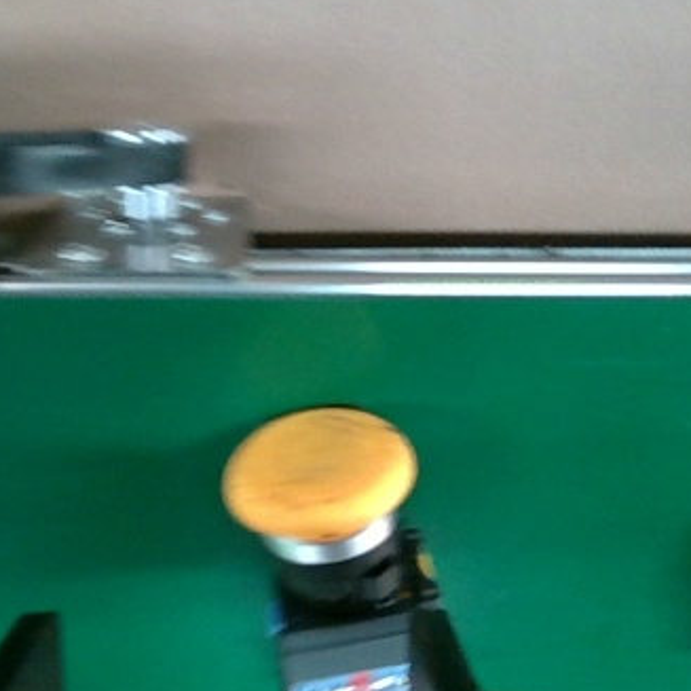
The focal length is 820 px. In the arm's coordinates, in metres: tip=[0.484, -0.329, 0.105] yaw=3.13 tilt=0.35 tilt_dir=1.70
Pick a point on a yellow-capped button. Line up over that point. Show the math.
Yellow-capped button: pixel (324, 476)
Spot straight below the gripper: (236, 524)
Offset right in the image ≈ 0.021 m
Offset up in the image ≈ 0.019 m
Image right, in the arm's axes = (cos(yaw), sin(yaw)) = (cos(3.13), sin(3.13)) = (-1.000, 0.012)
Image up, in the arm's axes = (-sin(yaw), cos(yaw)) = (-0.012, -1.000)
Move = offset right × image right + offset up × image up = 0.021 × (-1.000, 0.012) + 0.019 × (-0.012, -1.000) = (-0.021, -0.019) m
Goal = tip + move = (0.484, -0.329) + (-0.021, -0.019) = (0.463, -0.348) m
Distance to move = √((-0.021)² + (-0.019)²) = 0.028 m
Already lined up (within 0.02 m)? 0.028 ≥ 0.02, so no
